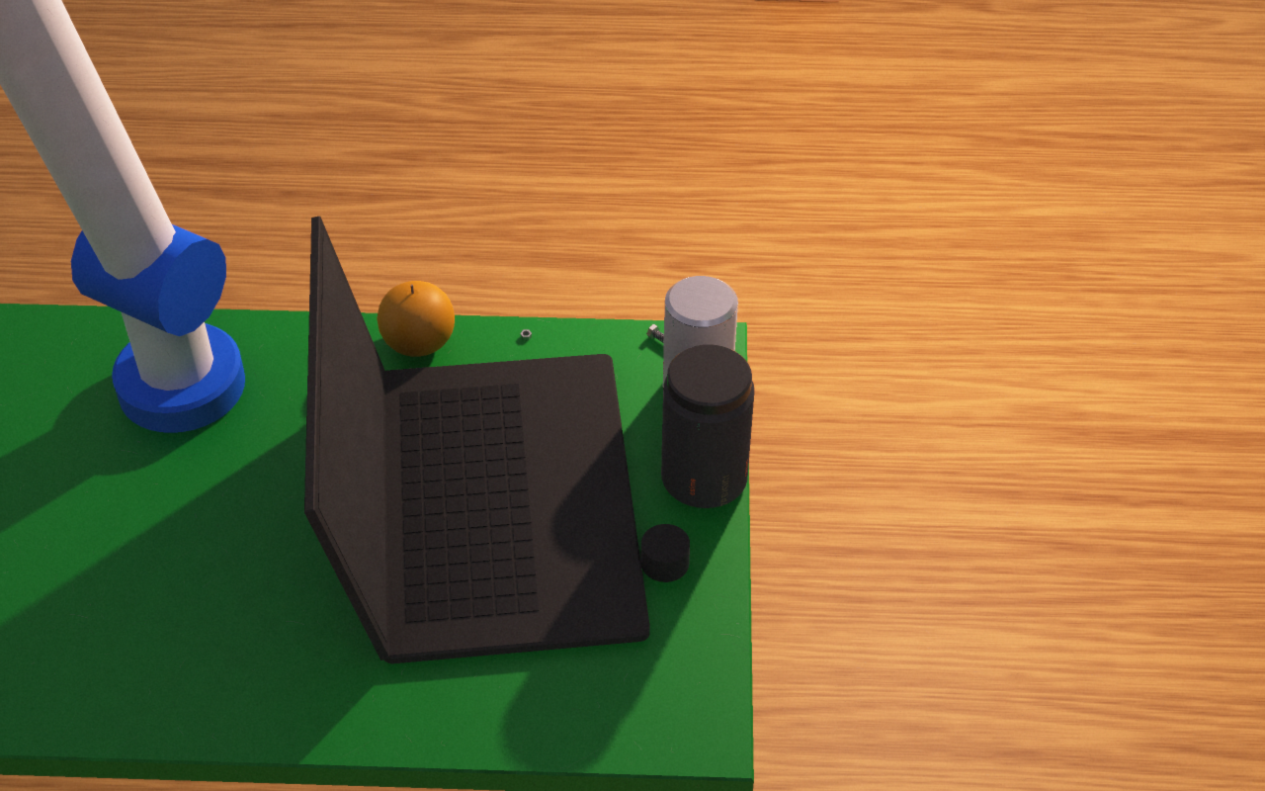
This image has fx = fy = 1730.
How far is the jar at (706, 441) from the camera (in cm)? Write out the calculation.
Real size ≈ 15.0 cm
Opposite edges: (704, 507), (710, 345)
Apparent size = √((710 − 704)² + (507 − 345)²) = 162 px
Distance = focal length × real size / apparent size = 1730 × 15.0 / 162 = 160.2 cm
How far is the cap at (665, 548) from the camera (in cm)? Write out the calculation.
Real size ≈ 4.9 cm
Opposite edges: (665, 524), (665, 581)
Apparent size = 581 − 524 = 57 px
Distance = focal length × real size / apparent size = 1730 × 4.9 / 57 = 148.7 cm
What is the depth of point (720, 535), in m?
1.530
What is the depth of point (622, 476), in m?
1.561
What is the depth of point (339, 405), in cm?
142.8
